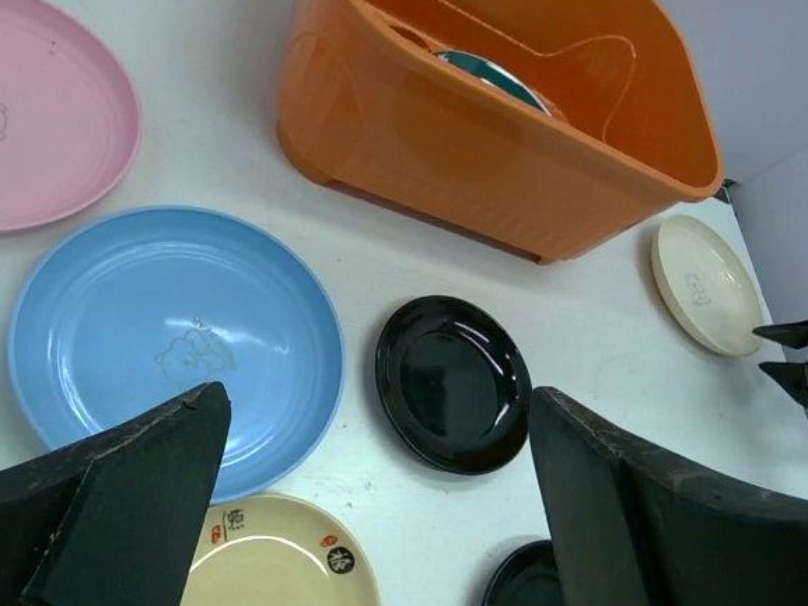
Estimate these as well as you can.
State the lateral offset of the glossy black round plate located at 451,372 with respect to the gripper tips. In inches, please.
Right 2 inches.
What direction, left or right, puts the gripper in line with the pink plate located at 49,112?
Left.
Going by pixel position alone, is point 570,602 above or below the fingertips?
Below.
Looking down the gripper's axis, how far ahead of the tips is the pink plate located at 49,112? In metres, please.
0.28 metres.
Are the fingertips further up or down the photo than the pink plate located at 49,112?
Down.
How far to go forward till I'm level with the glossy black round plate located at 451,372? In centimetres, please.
18 centimetres.
